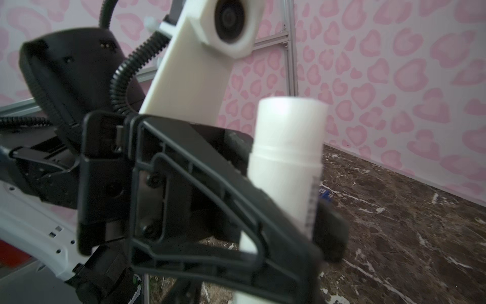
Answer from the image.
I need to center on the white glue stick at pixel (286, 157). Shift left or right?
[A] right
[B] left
[A]
